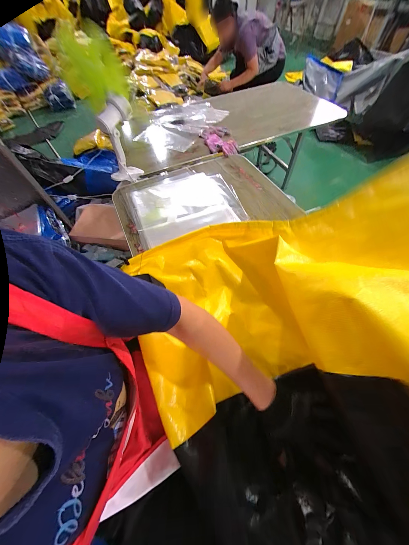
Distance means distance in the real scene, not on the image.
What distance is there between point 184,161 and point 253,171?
317 millimetres

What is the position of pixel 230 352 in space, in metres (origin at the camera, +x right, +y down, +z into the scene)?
(0.044, 0.138, 0.337)

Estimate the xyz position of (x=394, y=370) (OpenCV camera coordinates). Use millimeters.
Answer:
(183, 95, 189)

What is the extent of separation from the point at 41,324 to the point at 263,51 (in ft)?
8.488

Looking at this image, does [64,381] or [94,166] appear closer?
[64,381]

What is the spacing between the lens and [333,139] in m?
1.775

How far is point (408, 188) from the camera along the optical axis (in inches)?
12.50

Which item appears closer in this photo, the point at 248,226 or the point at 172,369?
the point at 172,369

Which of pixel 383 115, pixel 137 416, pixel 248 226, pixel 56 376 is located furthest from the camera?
pixel 383 115

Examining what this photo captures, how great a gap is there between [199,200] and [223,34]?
2.325 meters

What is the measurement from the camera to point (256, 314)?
0.491 metres

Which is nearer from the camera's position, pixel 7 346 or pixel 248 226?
pixel 7 346

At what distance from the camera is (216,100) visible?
3.898ft

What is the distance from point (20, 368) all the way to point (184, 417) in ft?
0.954

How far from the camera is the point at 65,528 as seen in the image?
174 millimetres

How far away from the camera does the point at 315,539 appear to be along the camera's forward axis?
0.898ft

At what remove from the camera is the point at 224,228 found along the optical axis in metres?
0.583

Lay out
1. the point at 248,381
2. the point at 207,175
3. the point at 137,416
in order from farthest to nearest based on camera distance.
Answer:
the point at 207,175, the point at 137,416, the point at 248,381

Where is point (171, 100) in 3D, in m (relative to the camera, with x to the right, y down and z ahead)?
(-0.326, -1.678, 1.904)

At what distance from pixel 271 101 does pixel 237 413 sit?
1.590m

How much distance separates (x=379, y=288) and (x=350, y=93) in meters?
2.094

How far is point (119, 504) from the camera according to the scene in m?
0.335

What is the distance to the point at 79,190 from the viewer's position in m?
1.316
